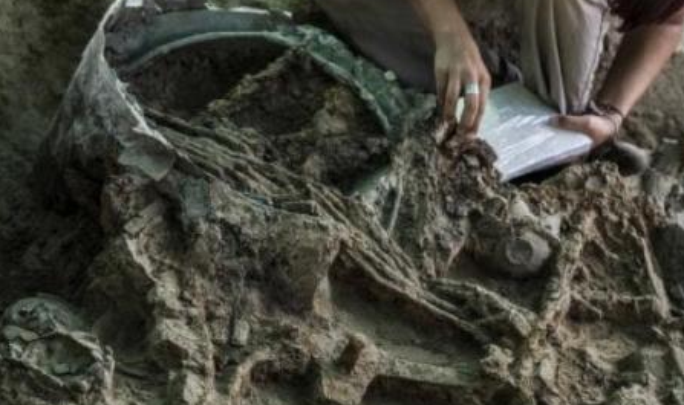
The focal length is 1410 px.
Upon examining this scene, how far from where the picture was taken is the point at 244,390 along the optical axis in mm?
2458

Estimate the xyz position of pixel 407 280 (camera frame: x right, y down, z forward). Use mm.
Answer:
(128, 152, 2744)

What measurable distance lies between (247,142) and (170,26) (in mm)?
397

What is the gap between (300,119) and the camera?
3137mm

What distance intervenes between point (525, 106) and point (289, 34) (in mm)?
574

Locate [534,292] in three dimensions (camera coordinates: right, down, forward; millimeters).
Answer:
(399, 187, 2912)

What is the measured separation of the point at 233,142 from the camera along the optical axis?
2891 mm

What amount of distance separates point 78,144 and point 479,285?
86 cm

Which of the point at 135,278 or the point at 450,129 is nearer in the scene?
the point at 135,278

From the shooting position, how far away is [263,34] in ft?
10.6

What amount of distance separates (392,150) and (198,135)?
0.42 meters

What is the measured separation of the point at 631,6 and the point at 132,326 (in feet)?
3.92

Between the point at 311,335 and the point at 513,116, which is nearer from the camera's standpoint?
the point at 311,335

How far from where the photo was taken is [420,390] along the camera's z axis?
8.47ft

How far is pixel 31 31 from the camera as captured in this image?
3.53 metres

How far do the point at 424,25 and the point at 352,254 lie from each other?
2.57 feet

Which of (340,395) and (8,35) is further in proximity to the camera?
(8,35)

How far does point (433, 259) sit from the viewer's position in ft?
9.44

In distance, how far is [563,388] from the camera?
2.67 m

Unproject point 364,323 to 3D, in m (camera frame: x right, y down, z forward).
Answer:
(0.04, 0.23, 2.70)

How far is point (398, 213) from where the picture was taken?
9.59ft
